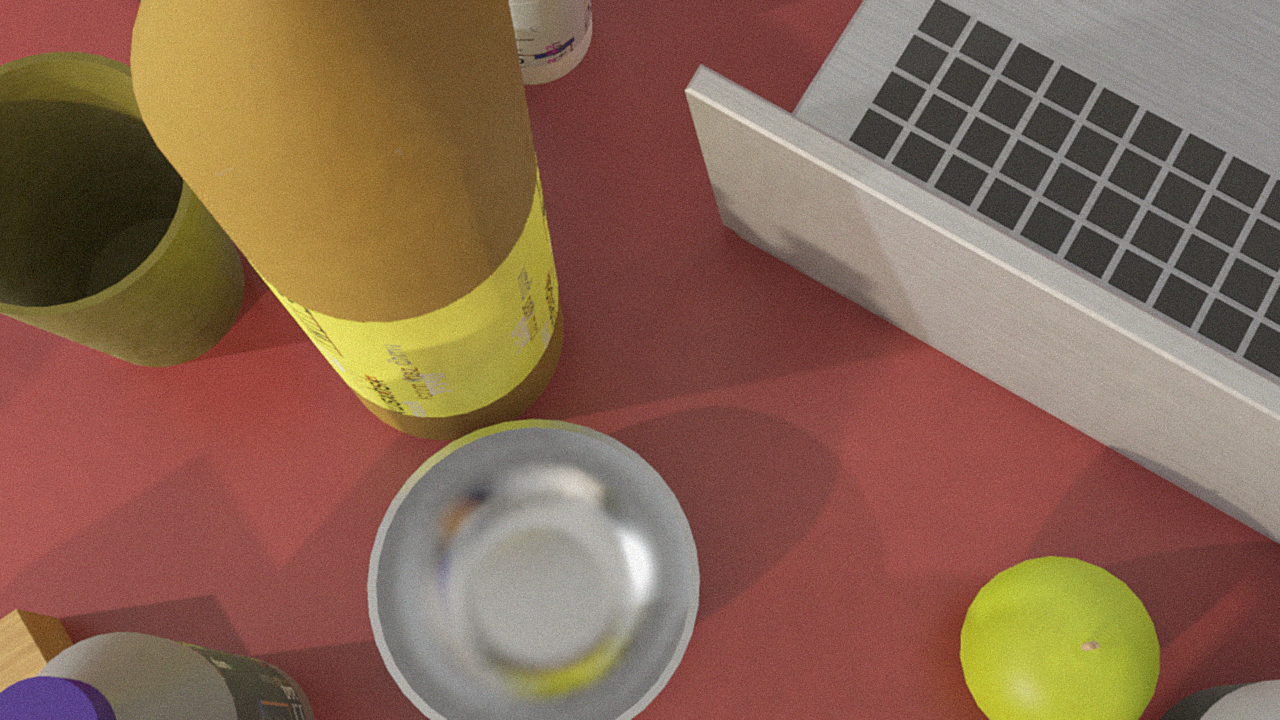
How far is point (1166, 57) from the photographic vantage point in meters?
0.57

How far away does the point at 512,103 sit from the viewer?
0.33 meters

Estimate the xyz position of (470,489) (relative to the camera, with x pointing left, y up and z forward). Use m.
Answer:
(0.062, -0.048, 0.517)

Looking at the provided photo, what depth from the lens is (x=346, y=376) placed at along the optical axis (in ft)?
1.56

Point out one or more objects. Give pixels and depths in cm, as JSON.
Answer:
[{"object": "cup", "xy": [104, 219], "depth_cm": 54.1}]

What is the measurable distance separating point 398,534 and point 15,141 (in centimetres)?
18.8

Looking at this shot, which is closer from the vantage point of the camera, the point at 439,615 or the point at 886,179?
the point at 886,179

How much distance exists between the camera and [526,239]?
40.1 cm

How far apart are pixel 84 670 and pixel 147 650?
0.02 m

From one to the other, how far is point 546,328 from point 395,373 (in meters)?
0.07

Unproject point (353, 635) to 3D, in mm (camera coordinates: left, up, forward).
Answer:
(105, -101, 516)

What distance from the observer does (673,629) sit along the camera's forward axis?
494 mm

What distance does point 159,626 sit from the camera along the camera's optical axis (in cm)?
51.7

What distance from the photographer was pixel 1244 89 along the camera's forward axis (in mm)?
562

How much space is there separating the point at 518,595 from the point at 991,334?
196 millimetres

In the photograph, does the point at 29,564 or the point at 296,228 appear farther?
the point at 29,564

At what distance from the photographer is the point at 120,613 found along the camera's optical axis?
0.52 meters

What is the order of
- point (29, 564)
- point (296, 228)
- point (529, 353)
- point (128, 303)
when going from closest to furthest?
point (296, 228)
point (128, 303)
point (529, 353)
point (29, 564)
